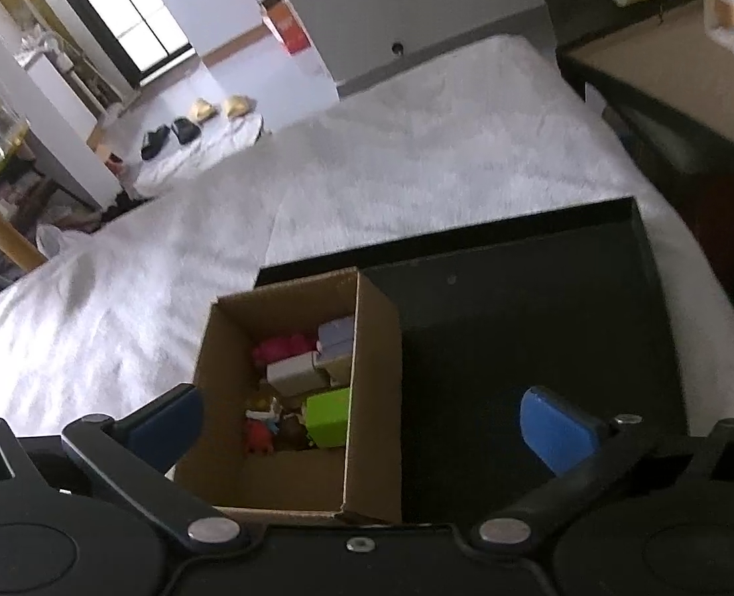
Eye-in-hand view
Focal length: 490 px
Of the two, the spot at pixel <152, 514> and the spot at pixel <605, 129>, the farther is the spot at pixel <605, 129>.
The range from the camera to the spot at pixel <704, 557> is 4.7 centimeters.
From the viewpoint of this photo, the spot at pixel <58, 587> is 4.2 centimeters away.
Comparing how far the spot at pixel <558, 579> and the spot at pixel <526, 477> are from the camera, the nearer is the spot at pixel <558, 579>.
From the lens, the spot at pixel <404, 233> is about 47.4 centimeters away.
The spot at pixel <58, 587> and the spot at pixel <152, 514> are 2.0 centimeters apart.
